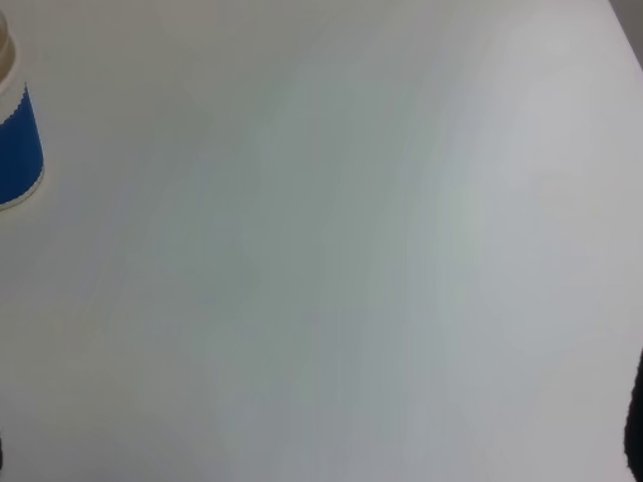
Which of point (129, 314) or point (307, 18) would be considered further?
point (307, 18)

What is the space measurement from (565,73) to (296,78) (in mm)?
174

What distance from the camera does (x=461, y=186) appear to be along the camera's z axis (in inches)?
17.24

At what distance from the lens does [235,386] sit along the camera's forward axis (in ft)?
1.166

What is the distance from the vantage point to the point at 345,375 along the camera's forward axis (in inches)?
14.25

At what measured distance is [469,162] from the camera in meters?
0.450

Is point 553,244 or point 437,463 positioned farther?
point 553,244

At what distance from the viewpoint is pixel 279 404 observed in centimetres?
35.1

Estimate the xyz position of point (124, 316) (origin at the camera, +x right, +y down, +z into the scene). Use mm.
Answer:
(-98, 37, 375)

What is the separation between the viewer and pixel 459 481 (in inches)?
13.17

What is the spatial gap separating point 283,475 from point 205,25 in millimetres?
314

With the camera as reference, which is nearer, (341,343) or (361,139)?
(341,343)

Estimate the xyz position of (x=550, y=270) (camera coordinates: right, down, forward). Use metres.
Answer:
(0.119, 0.015, 0.405)

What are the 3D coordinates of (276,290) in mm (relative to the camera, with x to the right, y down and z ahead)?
(-23, 26, 389)

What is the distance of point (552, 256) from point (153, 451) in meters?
0.226

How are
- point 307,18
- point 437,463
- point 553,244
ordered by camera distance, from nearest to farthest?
point 437,463
point 553,244
point 307,18

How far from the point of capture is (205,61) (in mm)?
493

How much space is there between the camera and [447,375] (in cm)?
36.5

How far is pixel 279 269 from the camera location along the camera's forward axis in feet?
1.302

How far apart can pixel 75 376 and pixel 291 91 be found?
0.223 meters

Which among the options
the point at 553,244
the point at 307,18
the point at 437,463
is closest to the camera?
the point at 437,463

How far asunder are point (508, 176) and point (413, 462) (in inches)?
7.25

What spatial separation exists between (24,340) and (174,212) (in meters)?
0.102
